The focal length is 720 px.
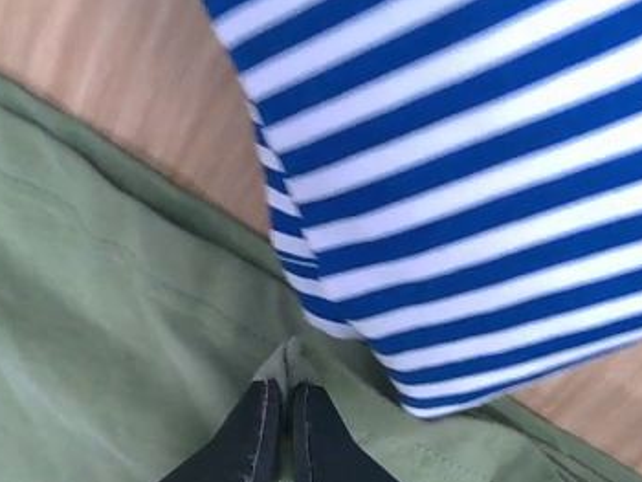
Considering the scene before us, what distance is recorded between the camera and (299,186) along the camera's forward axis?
0.413 feet

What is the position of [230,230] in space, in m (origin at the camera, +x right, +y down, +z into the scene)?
(-0.022, -0.002, 0.177)

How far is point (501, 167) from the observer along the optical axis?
11.5 cm

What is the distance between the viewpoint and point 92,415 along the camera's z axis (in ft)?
0.665

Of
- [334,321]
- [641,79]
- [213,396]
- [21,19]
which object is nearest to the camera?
[641,79]

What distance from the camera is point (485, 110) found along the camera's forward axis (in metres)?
0.113

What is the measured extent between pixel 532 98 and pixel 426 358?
2.02 inches

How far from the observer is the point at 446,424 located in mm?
180

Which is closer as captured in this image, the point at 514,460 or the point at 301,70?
the point at 301,70

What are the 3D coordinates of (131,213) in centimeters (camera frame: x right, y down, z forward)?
(-4.7, -0.7, 17.7)

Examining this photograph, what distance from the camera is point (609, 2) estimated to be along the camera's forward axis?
0.352ft

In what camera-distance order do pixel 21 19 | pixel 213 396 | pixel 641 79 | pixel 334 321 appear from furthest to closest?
pixel 213 396 → pixel 21 19 → pixel 334 321 → pixel 641 79

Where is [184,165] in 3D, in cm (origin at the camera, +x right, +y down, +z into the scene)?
(-3.3, -1.8, 17.5)

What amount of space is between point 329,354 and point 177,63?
0.079 m

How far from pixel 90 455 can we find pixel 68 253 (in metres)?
0.064

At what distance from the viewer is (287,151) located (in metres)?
0.125

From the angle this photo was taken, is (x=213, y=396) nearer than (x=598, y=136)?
No

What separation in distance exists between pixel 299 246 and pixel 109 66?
0.225 feet

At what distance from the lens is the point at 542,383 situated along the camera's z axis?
6.83 inches

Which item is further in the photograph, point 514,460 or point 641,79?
point 514,460

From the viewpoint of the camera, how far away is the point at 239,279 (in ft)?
0.587

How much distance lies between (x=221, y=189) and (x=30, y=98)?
0.171ft
